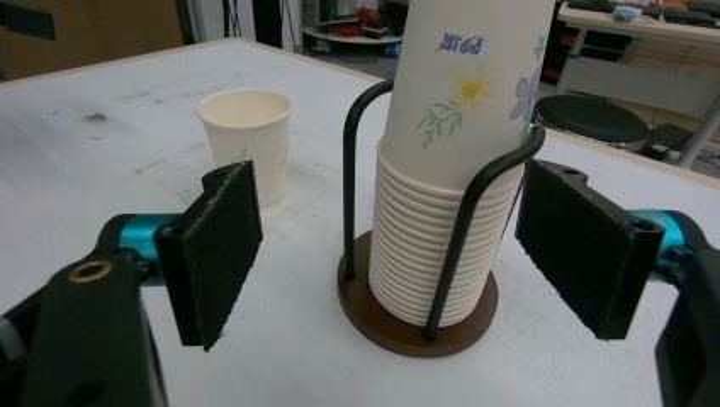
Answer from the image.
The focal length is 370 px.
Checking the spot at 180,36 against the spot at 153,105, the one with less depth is the spot at 153,105.
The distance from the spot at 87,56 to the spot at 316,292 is 1953 mm.
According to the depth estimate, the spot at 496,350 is 220 mm from the camera.
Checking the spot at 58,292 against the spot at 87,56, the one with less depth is the spot at 58,292.
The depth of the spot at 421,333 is 212 mm.
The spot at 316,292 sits 246 mm from the camera.
